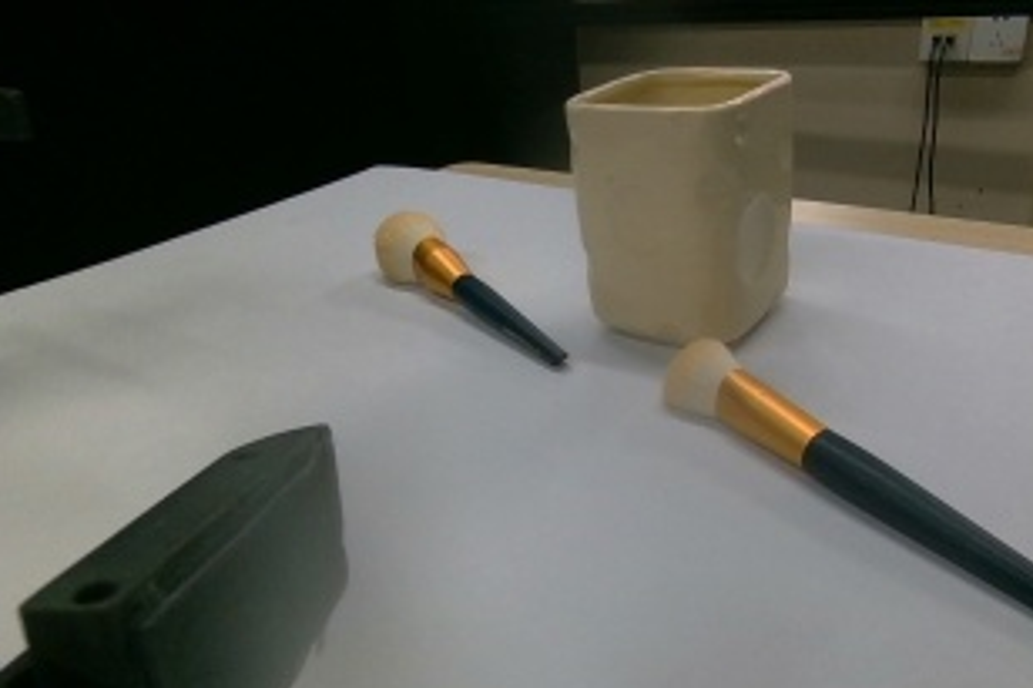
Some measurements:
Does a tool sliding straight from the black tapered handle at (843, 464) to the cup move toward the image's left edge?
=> yes
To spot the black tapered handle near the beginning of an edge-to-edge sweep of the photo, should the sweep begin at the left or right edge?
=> right
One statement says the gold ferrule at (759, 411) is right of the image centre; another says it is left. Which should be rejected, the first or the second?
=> the second
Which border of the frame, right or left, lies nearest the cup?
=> right
